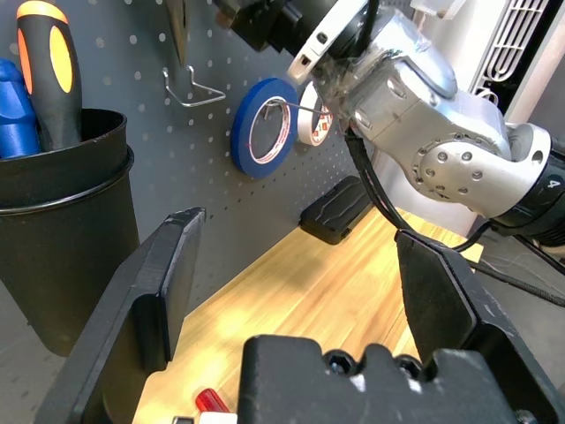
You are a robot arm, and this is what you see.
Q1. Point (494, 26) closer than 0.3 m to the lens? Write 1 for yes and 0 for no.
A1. 0

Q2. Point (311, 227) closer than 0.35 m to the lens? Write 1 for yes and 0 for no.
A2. 0

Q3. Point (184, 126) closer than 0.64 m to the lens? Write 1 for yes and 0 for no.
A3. 1

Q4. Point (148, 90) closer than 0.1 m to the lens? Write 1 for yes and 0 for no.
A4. 0

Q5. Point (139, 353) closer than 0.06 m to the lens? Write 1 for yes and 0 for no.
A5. 0

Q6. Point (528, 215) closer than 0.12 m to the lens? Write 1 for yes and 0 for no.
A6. 0

